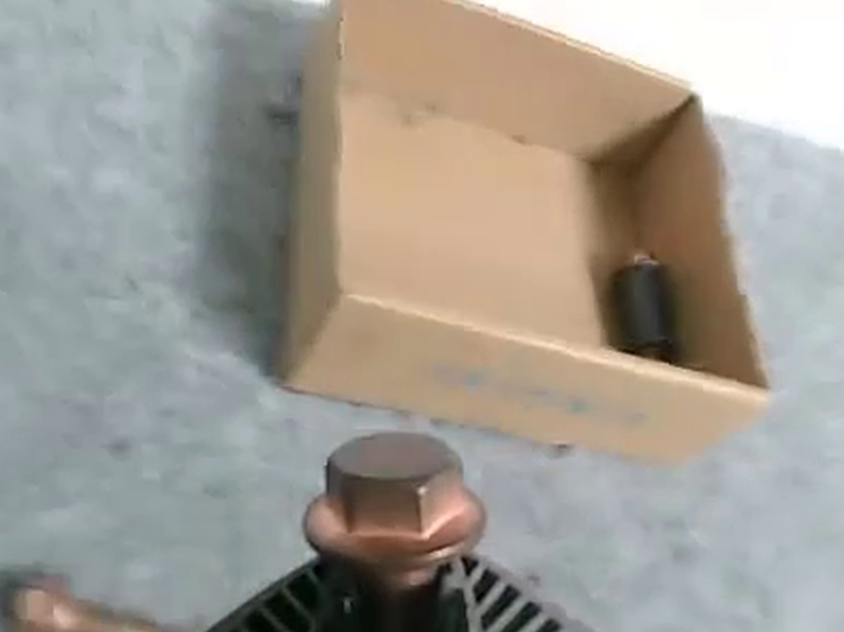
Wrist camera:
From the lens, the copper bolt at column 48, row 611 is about 23 centimetres away.
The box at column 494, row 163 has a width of 16 centimetres.
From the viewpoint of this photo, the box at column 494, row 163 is 40 centimetres away.
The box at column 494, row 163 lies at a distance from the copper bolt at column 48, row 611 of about 25 centimetres.
